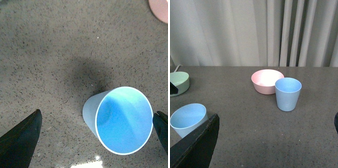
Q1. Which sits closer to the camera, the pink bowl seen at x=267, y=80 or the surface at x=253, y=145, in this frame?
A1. surface at x=253, y=145

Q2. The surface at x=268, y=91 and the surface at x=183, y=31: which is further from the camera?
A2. surface at x=183, y=31

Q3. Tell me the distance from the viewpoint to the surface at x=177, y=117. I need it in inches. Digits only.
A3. 13.2

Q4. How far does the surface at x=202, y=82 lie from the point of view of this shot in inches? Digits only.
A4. 23.2

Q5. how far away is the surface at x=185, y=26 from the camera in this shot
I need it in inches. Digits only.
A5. 25.1

